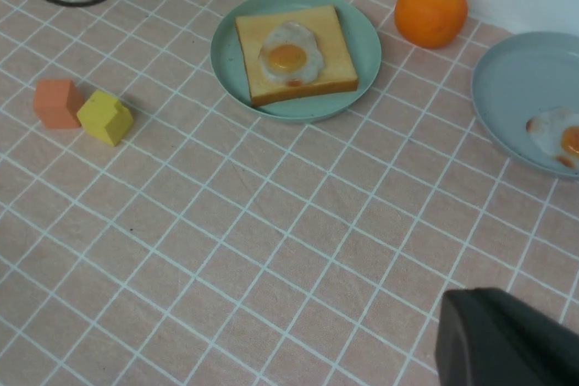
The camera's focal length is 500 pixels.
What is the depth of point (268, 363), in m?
0.42
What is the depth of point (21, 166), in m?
0.51
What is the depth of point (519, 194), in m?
0.49
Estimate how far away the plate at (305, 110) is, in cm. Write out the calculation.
Actual span ~ 18.7 cm
Edge pixels: (211, 61), (380, 61)
Span in the image = 380 - 211 = 169 px
Distance = focal length * actual span / span in the image = 500 * 18.7 / 169 = 55.3 cm
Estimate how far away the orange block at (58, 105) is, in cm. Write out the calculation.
Actual span ~ 5.0 cm
Edge pixels: (58, 79), (58, 128)
Span in the image = 128 - 79 = 49 px
Distance = focal length * actual span / span in the image = 500 * 5.0 / 49 = 51.0 cm
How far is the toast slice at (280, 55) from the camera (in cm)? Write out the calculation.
Actual span ~ 11.2 cm
Edge pixels: (244, 62), (346, 45)
Span in the image = sqrt((346 - 244)**2 + (62 - 45)**2) = 103 px
Distance = focal length * actual span / span in the image = 500 * 11.2 / 103 = 54.4 cm
